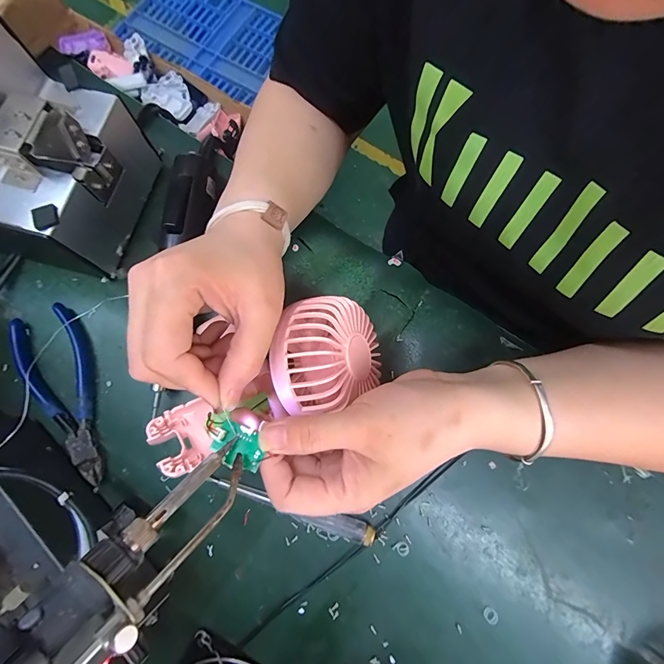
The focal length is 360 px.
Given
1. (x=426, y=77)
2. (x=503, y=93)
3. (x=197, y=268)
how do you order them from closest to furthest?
1. (x=197, y=268)
2. (x=503, y=93)
3. (x=426, y=77)

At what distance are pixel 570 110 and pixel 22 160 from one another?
1.118 feet

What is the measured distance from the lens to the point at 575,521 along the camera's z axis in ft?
0.910

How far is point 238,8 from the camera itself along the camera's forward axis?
0.810 metres

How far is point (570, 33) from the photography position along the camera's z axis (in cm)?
17.3

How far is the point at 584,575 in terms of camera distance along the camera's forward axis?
267 mm

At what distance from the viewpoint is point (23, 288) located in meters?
0.319

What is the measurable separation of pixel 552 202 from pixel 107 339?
0.355 metres

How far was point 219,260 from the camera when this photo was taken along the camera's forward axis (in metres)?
0.190

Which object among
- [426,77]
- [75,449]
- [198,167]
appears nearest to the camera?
[426,77]

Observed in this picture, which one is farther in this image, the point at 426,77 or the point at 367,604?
the point at 367,604

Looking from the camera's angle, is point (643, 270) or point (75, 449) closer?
point (643, 270)

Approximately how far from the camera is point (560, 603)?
0.263m

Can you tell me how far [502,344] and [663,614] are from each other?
0.738 ft

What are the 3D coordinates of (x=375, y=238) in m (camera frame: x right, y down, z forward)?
(0.139, -0.296, 1.132)

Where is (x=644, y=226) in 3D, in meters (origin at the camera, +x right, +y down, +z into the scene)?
(0.164, -0.055, 0.187)

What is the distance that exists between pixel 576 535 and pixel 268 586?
0.785 ft

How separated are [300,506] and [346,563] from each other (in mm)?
114

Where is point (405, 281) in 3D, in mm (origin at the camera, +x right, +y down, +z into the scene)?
(64, -45, 315)

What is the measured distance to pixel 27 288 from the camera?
319mm

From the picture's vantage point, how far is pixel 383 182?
45.96 inches

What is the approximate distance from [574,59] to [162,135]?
355mm
